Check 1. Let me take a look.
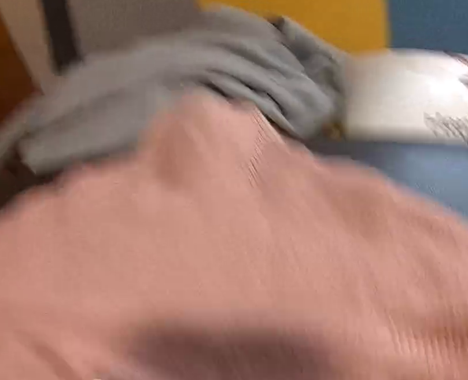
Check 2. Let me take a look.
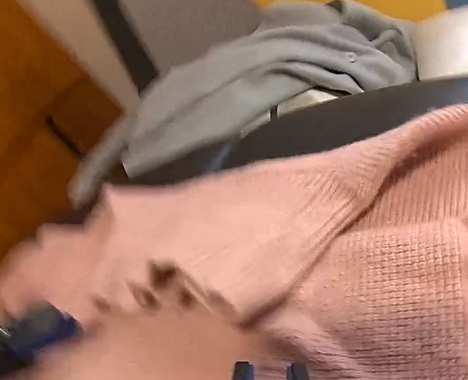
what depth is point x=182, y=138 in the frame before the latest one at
10.1 in
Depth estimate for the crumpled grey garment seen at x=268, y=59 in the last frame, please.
23.8 in
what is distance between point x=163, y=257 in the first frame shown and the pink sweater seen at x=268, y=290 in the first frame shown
2.6 in
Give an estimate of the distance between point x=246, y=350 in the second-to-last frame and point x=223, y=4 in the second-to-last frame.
29.0 in
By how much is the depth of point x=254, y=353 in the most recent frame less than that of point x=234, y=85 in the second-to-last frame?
16.5 in
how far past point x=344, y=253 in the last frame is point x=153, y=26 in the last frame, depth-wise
30.7 in
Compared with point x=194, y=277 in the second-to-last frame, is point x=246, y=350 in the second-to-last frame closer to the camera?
Yes
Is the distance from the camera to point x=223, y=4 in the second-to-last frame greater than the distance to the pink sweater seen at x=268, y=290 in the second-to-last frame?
Yes
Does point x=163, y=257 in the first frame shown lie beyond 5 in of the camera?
Yes
